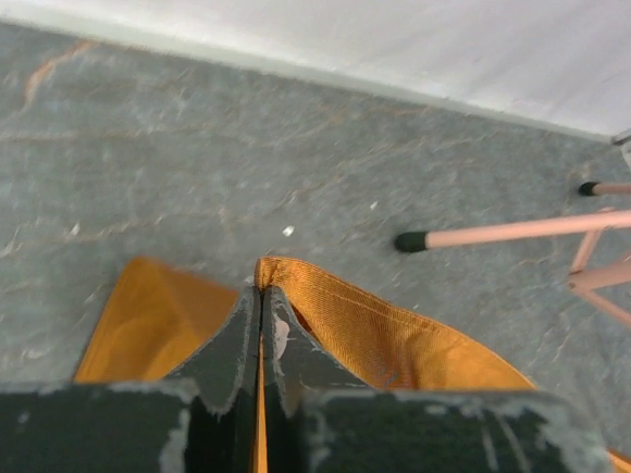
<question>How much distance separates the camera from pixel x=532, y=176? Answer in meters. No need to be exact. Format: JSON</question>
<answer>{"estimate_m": 0.60}</answer>
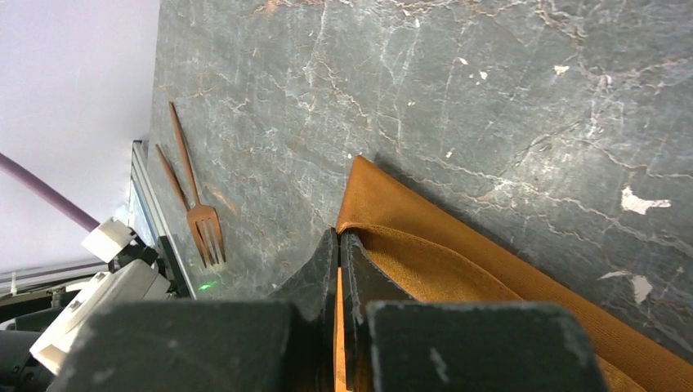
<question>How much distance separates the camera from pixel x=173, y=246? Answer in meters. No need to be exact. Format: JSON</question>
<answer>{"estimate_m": 0.47}</answer>
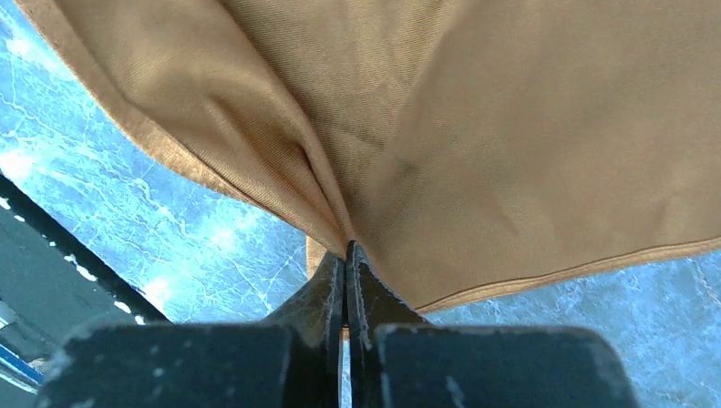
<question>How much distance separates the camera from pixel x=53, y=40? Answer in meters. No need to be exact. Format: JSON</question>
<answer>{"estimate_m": 0.13}</answer>
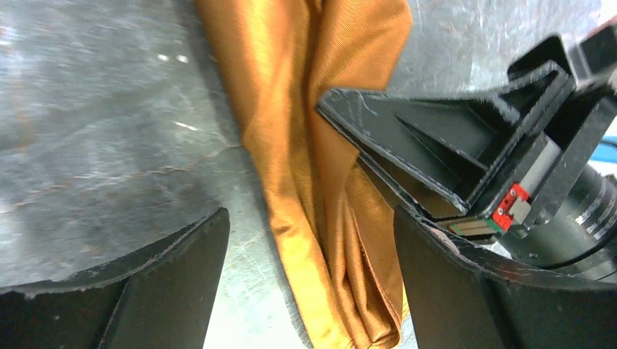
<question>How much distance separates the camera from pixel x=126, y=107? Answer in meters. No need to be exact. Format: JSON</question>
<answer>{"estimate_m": 0.12}</answer>
